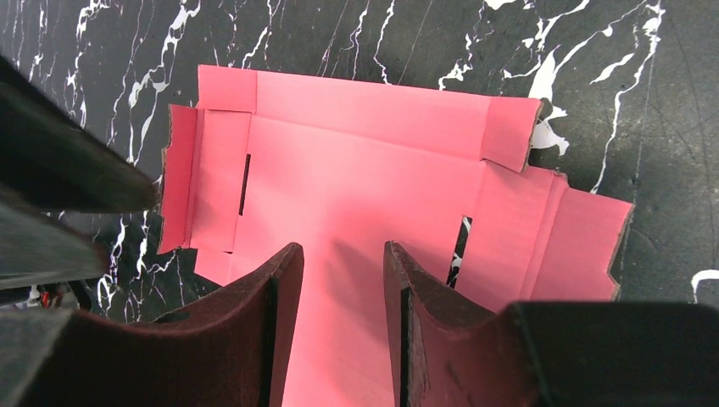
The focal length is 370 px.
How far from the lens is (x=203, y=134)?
19.9 centimetres

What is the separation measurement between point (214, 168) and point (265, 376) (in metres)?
0.14

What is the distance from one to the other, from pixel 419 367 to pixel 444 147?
0.09 m

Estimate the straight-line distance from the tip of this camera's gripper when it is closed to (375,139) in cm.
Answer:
4.9

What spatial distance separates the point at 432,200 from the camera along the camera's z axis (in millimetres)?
142

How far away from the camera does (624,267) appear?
0.366 ft

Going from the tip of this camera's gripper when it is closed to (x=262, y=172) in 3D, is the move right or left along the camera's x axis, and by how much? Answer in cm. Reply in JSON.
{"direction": "left", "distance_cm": 4.3}

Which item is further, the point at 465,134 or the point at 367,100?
the point at 367,100

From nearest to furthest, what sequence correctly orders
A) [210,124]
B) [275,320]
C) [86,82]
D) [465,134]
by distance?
[275,320], [465,134], [210,124], [86,82]

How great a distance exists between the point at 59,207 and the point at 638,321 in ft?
0.63

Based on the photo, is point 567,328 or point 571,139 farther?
point 571,139

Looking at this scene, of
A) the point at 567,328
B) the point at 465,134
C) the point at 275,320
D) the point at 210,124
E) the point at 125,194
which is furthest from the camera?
the point at 210,124

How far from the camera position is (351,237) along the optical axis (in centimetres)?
16.3

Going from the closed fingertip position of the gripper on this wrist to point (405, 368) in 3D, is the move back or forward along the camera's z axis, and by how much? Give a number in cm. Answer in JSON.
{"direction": "back", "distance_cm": 6.4}

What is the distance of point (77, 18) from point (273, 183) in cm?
27.2

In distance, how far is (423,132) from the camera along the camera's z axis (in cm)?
14.2

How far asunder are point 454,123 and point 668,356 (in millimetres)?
113

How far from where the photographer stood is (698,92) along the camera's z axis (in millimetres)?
100

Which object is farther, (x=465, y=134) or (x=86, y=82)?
(x=86, y=82)

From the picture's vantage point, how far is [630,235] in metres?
0.11

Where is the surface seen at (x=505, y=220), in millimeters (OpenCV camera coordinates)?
(50, 4, 125)

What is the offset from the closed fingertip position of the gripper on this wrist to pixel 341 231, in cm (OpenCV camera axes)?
(-0.1, -0.7, 1.7)

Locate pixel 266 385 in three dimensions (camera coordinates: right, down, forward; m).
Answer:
(-0.023, 0.044, 0.090)

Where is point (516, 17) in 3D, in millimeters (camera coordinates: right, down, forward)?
(53, -65, 124)

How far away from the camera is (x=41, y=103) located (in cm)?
13.8

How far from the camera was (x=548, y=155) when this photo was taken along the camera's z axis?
12.1 centimetres

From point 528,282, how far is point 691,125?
2.49 inches
